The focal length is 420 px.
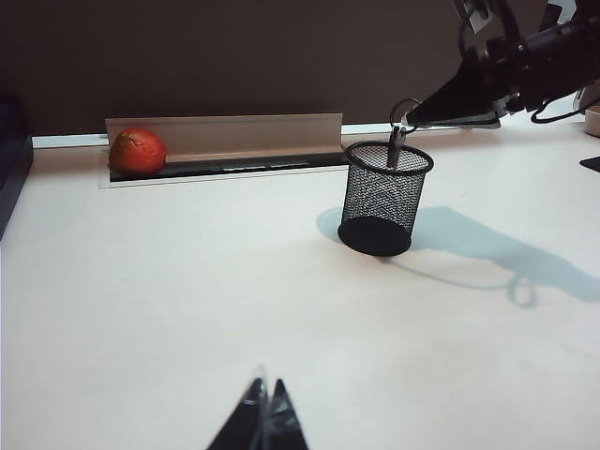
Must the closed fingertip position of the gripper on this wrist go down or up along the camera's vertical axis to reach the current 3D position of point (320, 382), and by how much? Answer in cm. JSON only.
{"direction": "down", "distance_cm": 7.3}

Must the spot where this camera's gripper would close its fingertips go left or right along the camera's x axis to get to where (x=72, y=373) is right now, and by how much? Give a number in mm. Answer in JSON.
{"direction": "left", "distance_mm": 153}

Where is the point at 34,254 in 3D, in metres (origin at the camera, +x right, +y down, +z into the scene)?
(-0.261, 0.027, 0.408)

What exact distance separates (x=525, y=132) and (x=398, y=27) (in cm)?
38.4

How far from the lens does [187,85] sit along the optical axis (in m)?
0.645

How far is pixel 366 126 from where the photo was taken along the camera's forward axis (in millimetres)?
838

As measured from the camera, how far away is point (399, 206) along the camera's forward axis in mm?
428

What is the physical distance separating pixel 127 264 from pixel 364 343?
23.2 cm

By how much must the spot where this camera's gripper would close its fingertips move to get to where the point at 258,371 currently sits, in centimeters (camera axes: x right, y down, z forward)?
(-2.7, 6.7, 21.3)

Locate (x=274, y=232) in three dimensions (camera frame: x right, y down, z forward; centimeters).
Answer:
(-3.8, 0.8, 47.5)

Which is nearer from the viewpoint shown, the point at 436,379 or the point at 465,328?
the point at 436,379

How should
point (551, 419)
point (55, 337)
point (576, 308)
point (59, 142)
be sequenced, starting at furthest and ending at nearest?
point (59, 142) > point (576, 308) > point (55, 337) > point (551, 419)

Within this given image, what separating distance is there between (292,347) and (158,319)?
11.1 cm

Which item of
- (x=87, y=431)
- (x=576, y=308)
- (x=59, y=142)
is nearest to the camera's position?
(x=87, y=431)

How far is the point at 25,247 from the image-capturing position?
1.365 ft

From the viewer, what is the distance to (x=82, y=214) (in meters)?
0.478

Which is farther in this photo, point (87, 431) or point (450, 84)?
point (450, 84)

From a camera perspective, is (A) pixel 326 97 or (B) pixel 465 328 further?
(A) pixel 326 97

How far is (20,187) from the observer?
510 millimetres

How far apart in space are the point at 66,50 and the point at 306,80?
0.346 metres

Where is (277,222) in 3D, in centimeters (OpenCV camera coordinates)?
(-3.6, -0.4, 49.7)

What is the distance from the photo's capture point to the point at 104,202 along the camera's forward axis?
0.505 meters

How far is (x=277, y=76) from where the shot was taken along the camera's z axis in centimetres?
68.4

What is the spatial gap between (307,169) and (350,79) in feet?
0.656

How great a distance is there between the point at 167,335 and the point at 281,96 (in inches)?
19.04

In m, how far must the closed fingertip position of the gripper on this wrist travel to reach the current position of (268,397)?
0.211

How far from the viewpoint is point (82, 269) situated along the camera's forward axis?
1.291 ft
